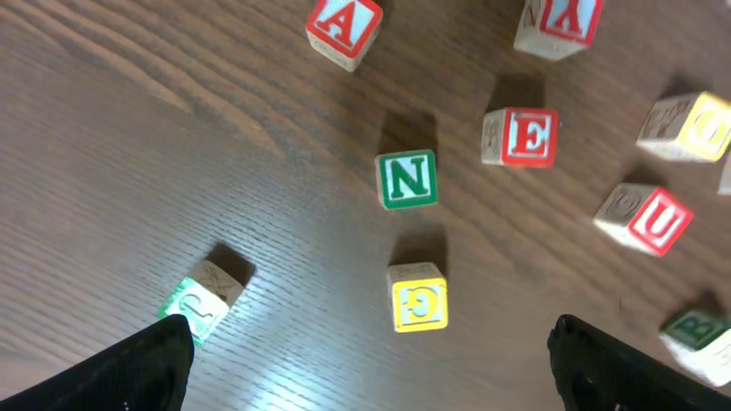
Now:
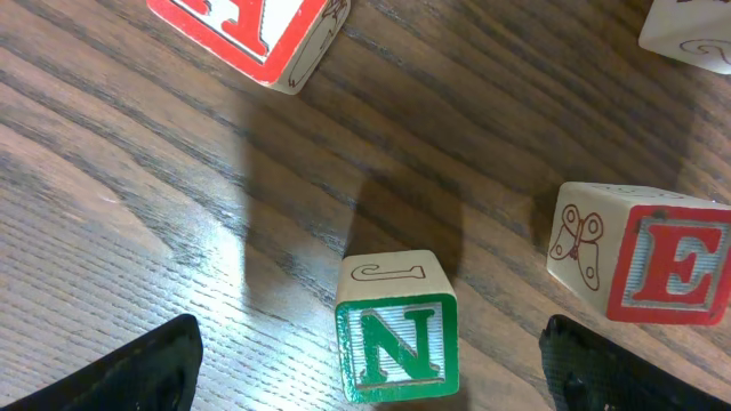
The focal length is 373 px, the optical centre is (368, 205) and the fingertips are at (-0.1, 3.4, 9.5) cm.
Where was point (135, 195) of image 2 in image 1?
[270, 125]
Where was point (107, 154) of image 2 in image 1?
[258, 104]
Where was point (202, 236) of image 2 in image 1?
[303, 147]
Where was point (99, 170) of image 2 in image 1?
[253, 112]
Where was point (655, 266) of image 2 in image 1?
[520, 135]
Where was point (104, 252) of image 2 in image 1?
[250, 157]
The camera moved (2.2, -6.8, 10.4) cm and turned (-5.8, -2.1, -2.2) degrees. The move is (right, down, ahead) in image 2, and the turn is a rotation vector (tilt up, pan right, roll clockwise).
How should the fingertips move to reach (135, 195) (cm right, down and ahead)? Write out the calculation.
Same point in image 1: (270, 125)
Lens distortion: small
Corrected for the turn = (270, 125) rotated by (5.8, 2.1, 2.2) degrees = (286, 82)
Shift in x = 286 - 135 = 151 px
Pixels from centre = 286 - 368 = -82 px
Depth = (focal length * move right - pixels from centre * move ahead) / shift = (373 * 2.2 - (-82) * 10.4) / 151 = (820.6 - (-852.8)) / 151 = 1673.4 / 151 = 11.1 cm
Right of the camera = (x - centre x) * depth / focal length = (135 - 368) * 11.1 / 373 = -6.9 cm
Down from the camera = (y - centre y) * depth / focal length = (195 - 205) * 11.1 / 373 = -0.3 cm
From the fingertips = (right, down, depth) - fingertips = (-6.9, -0.3, 11.1) - (-0.1, 3.4, 9.5) = (-6.8, -3.7, 1.6) cm
If I closed now, would that point be between the fingertips? no
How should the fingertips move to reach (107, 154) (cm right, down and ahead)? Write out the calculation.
Same point in image 1: (258, 104)
Lens distortion: small
Corrected for the turn = (258, 104) rotated by (5.8, 2.1, 2.2) degrees = (274, 59)
Shift in x = 274 - 107 = 167 px
Pixels from centre = 274 - 368 = -94 px
Depth = (focal length * move right - pixels from centre * move ahead) / shift = (373 * 2.2 - (-94) * 10.4) / 167 = (820.6 - (-977.6)) / 167 = 1798.2 / 167 = 10.8 cm
Right of the camera = (x - centre x) * depth / focal length = (107 - 368) * 10.8 / 373 = -7.6 cm
Down from the camera = (y - centre y) * depth / focal length = (154 - 205) * 10.8 / 373 = -1.5 cm
From the fingertips = (right, down, depth) - fingertips = (-7.6, -1.5, 10.8) - (-0.1, 3.4, 9.5) = (-7.5, -4.9, 1.3) cm
If I closed now, would that point be between the fingertips? no
